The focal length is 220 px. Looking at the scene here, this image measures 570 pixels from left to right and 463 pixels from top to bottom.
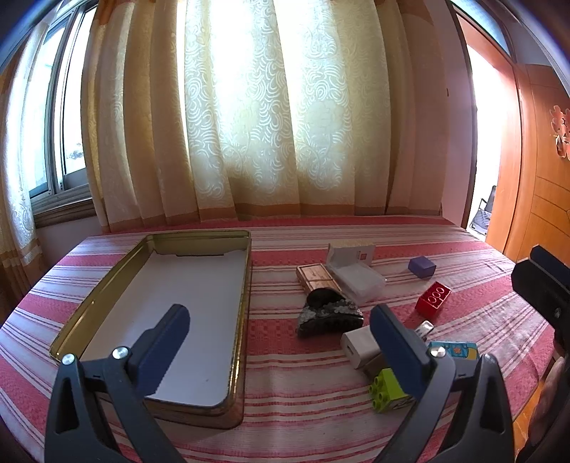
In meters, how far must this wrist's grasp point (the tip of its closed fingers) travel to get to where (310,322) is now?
0.097

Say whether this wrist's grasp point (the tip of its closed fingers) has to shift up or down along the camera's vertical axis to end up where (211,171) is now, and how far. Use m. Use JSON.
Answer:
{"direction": "up", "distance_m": 0.201}

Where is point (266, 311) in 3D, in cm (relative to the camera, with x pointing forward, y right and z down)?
(25.8, -1.5, 8.3)

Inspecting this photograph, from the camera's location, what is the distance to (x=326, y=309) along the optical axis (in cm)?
22.1

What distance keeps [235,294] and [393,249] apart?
320 mm

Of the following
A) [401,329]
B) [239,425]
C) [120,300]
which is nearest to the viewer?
[401,329]

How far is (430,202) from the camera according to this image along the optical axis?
0.586 meters

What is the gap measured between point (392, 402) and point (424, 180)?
0.642 metres

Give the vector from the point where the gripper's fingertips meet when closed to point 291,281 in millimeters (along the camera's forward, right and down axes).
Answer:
(184, 20, 21)

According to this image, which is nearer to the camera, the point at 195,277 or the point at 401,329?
the point at 401,329

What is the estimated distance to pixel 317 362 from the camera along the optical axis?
188 mm

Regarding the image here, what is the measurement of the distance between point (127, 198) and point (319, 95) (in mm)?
542

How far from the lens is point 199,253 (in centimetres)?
37.1

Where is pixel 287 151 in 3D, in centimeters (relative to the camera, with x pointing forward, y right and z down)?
(46.5, 2.0, -21.0)

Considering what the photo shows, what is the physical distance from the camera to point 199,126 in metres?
0.402

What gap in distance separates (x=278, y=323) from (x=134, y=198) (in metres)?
0.486

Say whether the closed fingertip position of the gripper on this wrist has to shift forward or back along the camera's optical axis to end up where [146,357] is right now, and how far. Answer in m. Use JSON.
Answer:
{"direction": "back", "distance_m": 0.067}

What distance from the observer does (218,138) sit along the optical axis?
43.5 cm

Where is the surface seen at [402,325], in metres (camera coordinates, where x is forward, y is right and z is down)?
(0.081, 0.055, 0.037)

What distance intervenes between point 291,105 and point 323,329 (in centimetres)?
47.8

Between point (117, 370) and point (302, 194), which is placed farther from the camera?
point (302, 194)

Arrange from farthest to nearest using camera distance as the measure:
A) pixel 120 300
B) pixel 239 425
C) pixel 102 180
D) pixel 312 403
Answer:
pixel 102 180 → pixel 120 300 → pixel 312 403 → pixel 239 425

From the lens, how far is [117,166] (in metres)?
0.412

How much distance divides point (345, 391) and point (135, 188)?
1.902ft

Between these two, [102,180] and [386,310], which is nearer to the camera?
[386,310]

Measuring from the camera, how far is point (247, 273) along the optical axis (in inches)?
9.99

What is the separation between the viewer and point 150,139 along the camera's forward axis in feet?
1.340
